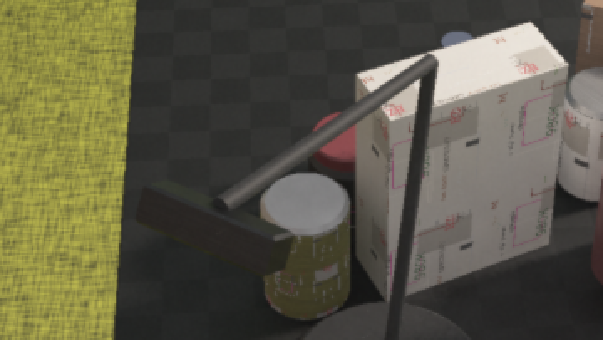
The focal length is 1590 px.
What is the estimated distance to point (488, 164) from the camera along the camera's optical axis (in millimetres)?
1329

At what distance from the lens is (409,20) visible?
1680 millimetres

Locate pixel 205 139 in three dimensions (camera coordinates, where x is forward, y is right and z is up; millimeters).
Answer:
(1551, -92, 29)

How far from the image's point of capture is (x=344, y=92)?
1.597m

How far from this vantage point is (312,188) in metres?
1.339

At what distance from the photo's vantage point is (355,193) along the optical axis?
1.394 metres

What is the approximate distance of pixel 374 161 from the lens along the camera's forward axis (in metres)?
1.309

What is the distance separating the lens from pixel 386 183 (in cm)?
129.8

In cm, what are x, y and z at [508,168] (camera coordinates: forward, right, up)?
(134.3, 17.5, 0.1)

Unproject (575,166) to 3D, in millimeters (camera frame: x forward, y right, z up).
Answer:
(1451, 251, 2)

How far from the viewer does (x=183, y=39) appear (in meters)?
1.665

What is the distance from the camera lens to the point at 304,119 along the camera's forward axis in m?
1.569
